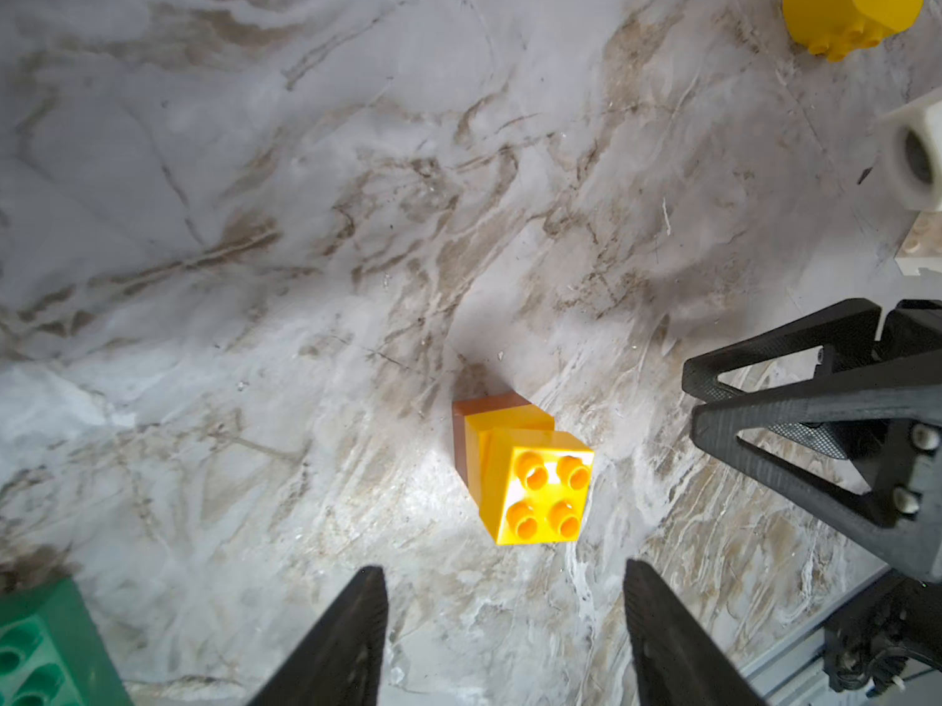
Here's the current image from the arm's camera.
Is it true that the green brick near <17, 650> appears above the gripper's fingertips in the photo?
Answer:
no
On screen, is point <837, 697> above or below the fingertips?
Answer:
below
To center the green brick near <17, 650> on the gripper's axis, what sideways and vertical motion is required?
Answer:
14.8 centimeters left / 4.6 centimeters down
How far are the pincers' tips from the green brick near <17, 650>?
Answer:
15.6 centimeters
